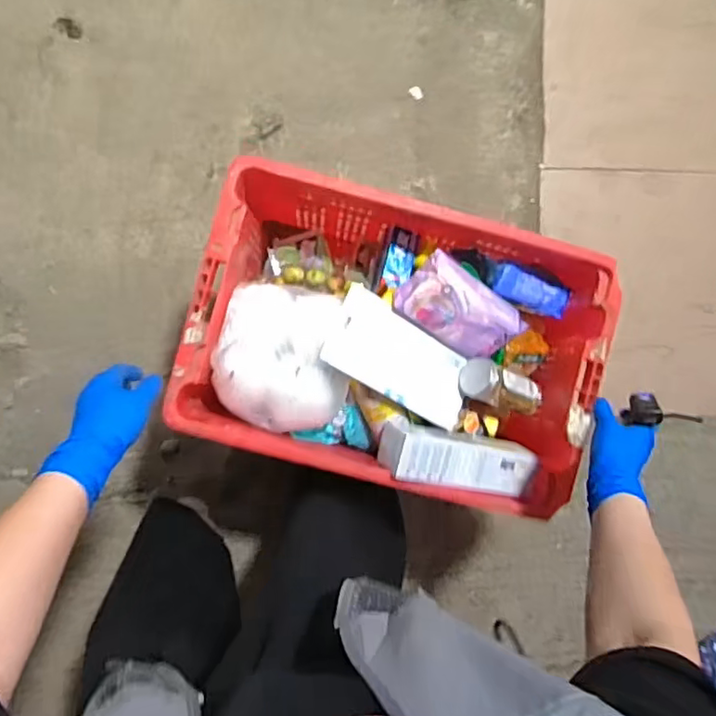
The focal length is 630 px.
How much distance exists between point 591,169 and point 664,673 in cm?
153.3

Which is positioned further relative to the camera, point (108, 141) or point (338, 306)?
point (108, 141)

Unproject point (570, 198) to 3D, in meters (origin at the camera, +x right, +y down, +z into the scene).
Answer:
(0.577, -0.431, 1.707)

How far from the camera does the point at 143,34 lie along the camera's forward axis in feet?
5.053

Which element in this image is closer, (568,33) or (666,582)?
(666,582)

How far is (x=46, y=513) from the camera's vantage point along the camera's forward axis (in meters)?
0.521

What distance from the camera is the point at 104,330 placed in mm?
1527

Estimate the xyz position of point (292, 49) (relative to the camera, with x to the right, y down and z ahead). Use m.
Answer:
(-0.162, -0.765, 1.563)

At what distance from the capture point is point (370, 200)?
0.924 meters

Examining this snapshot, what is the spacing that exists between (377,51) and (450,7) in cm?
21.1

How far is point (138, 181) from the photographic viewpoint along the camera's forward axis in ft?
5.014

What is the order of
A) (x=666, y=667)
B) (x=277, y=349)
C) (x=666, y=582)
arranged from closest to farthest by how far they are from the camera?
(x=666, y=667), (x=666, y=582), (x=277, y=349)

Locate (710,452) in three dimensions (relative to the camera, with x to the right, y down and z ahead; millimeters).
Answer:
(925, 247, 1651)

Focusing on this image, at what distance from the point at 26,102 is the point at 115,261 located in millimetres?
434

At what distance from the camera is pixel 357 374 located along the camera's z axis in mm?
929

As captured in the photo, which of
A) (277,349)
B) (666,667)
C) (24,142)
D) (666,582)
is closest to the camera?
(666,667)

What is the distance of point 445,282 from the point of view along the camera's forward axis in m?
0.892

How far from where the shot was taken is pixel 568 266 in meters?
0.985

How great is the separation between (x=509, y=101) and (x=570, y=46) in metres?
0.202

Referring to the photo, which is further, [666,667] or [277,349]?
[277,349]

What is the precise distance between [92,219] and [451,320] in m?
1.001

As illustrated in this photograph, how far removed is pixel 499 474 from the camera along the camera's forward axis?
0.957 meters

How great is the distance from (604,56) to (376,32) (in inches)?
23.16
